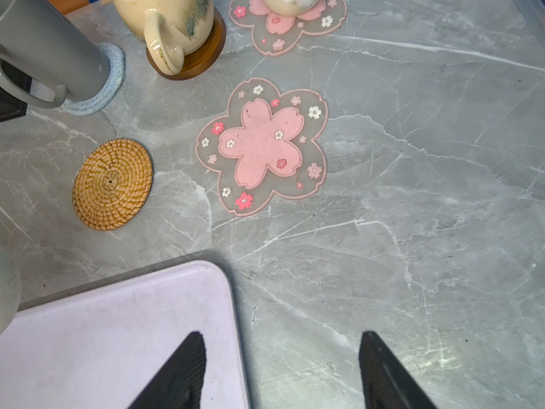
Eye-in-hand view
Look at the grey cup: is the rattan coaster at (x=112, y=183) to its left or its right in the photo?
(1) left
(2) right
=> (2) right
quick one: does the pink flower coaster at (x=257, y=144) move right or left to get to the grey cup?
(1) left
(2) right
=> (1) left
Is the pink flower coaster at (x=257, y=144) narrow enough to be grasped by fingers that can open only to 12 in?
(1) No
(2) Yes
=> (2) Yes
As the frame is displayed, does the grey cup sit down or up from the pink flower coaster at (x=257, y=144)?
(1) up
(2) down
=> (1) up
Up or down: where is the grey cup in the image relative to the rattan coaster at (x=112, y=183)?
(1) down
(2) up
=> (2) up
